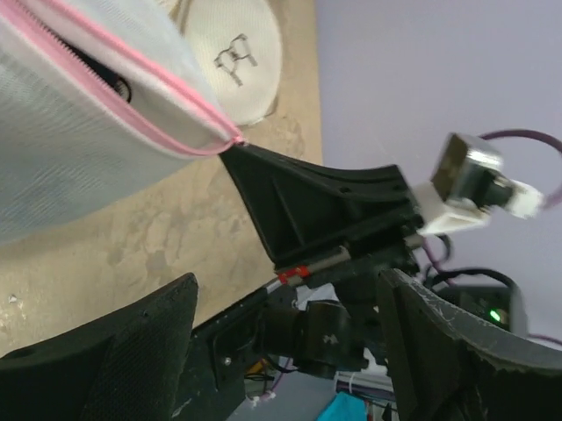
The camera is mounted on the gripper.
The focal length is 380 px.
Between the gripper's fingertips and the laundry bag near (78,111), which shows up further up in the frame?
the laundry bag near (78,111)
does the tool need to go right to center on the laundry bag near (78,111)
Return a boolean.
false
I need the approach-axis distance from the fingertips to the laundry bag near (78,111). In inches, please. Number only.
1.6
